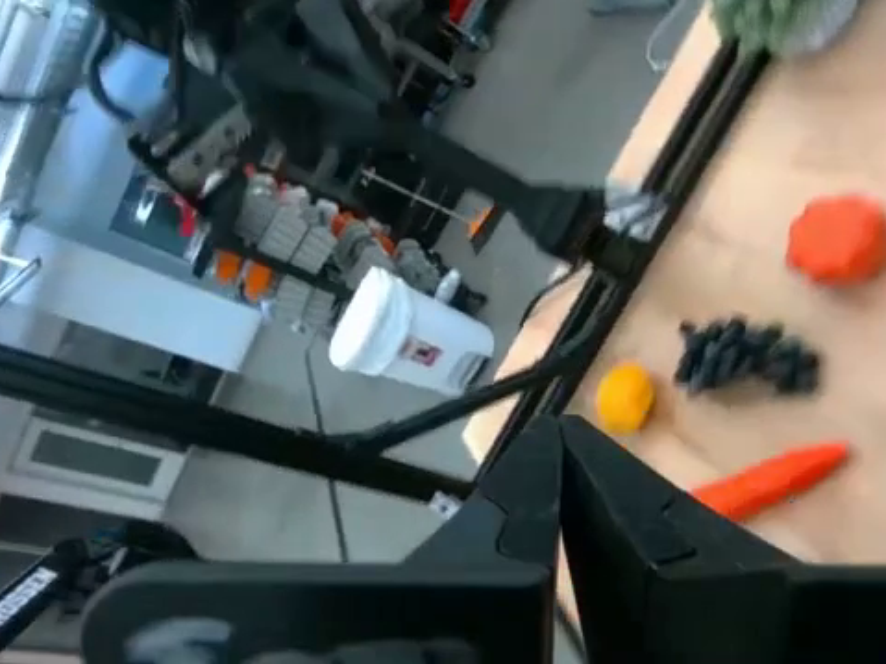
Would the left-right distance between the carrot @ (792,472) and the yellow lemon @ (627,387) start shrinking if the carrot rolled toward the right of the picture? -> No
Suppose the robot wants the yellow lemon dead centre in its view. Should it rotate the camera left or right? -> Right
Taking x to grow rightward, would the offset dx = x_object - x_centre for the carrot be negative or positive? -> Positive
